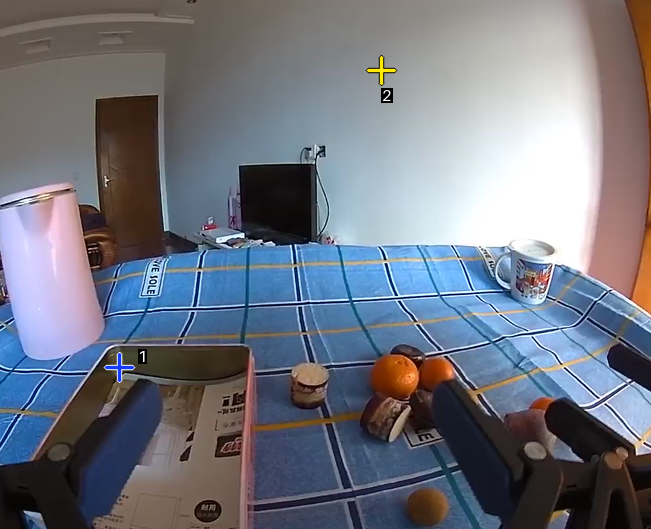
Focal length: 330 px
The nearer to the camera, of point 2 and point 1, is point 1.
